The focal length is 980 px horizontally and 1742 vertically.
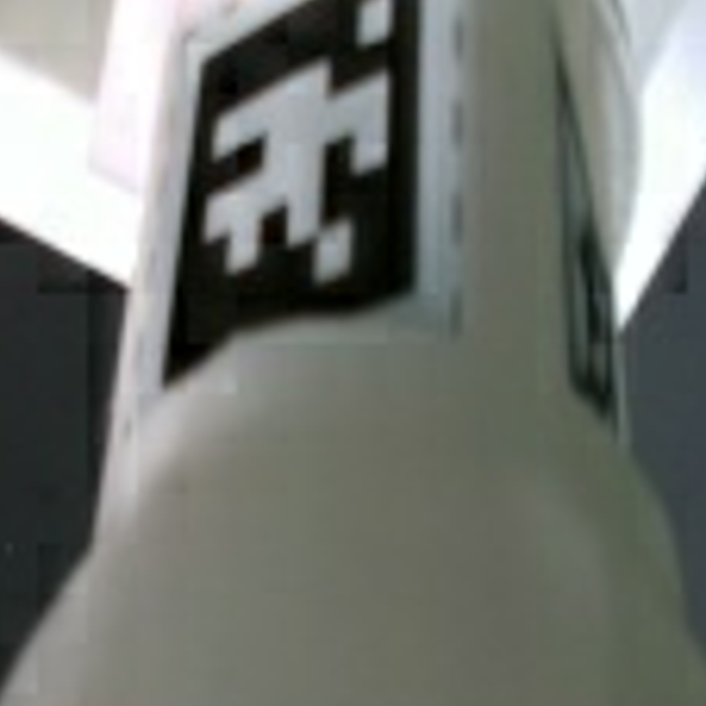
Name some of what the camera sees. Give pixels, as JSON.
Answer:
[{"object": "bulb", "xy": [290, 634]}]

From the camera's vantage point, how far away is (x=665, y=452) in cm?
22.8

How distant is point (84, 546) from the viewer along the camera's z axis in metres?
0.244

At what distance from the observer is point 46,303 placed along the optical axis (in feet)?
0.687

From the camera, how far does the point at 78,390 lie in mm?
220
